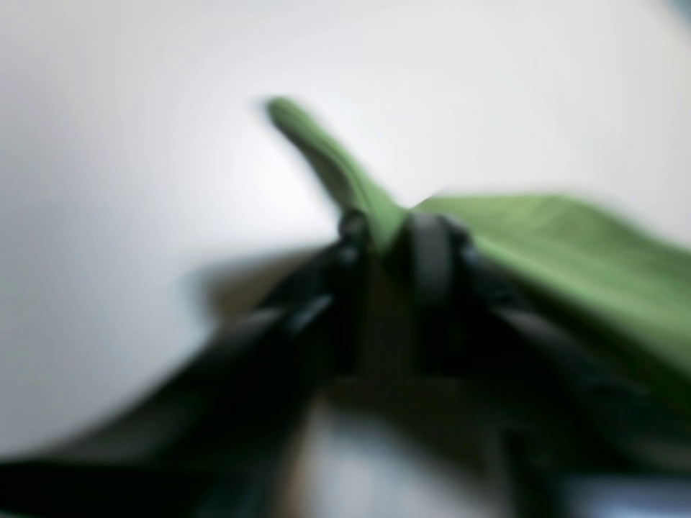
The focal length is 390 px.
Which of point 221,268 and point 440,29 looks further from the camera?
point 440,29

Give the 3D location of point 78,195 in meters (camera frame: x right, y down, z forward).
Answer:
(-0.109, -0.026, 0.176)

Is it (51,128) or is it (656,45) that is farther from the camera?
(656,45)

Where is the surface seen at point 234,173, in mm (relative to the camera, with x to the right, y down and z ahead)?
(-53, -42, 200)

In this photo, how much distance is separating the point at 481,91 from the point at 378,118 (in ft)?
0.32

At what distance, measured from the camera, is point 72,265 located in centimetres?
16.8

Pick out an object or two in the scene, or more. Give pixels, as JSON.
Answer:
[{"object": "fabric", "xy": [609, 288]}]

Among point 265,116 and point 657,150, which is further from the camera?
point 657,150

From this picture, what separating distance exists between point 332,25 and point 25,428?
25.4 cm

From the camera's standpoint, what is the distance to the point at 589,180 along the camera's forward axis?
29.0 centimetres

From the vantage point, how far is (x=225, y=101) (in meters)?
0.21

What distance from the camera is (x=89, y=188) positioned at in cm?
17.8

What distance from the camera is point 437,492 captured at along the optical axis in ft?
0.57

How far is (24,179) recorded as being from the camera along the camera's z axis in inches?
6.73

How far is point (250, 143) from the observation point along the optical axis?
0.679ft

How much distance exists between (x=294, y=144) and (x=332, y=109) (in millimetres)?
39

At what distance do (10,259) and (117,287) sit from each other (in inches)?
1.43

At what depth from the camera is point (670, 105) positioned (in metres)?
0.38
